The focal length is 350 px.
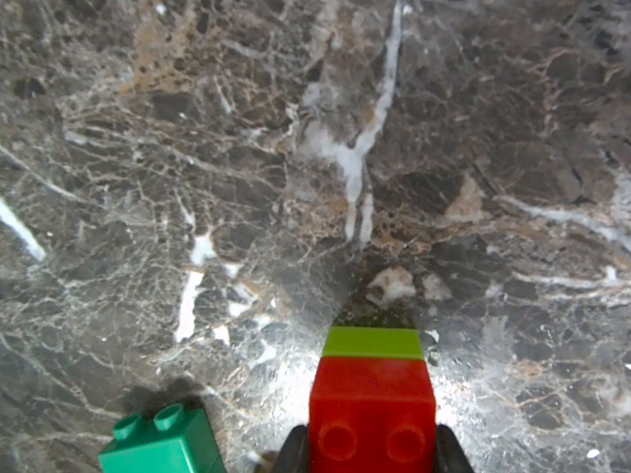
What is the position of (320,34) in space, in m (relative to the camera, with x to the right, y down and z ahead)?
(0.003, -0.059, 0.110)

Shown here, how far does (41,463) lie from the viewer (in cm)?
15.5

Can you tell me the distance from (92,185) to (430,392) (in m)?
0.125

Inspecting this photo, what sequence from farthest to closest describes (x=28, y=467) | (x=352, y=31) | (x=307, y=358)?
(x=28, y=467), (x=307, y=358), (x=352, y=31)

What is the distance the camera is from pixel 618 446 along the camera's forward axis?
0.113 m

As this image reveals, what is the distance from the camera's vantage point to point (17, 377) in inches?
5.88

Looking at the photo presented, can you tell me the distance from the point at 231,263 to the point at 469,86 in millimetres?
96

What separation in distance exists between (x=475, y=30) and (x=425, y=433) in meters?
0.109

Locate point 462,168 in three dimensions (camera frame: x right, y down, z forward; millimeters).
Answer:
(48, -21, 108)

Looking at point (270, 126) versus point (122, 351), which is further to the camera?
point (122, 351)

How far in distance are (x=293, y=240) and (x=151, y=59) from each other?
0.070 meters

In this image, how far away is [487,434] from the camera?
4.77 inches

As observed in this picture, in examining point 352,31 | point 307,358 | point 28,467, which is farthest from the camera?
point 28,467

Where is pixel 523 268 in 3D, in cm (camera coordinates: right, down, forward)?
(7.1, 1.0, 11.0)

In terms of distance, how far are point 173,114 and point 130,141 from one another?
0.017 metres

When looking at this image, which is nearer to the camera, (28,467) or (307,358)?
(307,358)

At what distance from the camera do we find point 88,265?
0.448ft

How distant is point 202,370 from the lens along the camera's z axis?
13.6 centimetres

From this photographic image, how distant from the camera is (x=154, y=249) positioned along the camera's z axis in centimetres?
13.1

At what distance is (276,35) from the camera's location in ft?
0.368

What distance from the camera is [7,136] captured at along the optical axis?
0.133 metres

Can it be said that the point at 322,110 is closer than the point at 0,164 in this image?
Yes

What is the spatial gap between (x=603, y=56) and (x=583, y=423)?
0.118 metres
